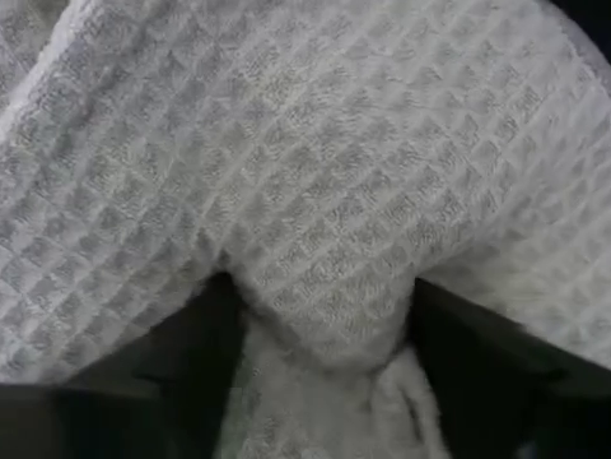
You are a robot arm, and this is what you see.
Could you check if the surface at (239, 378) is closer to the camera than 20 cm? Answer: Yes.
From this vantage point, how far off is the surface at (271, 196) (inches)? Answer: 4 in.
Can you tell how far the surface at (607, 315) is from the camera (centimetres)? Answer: 10 cm.
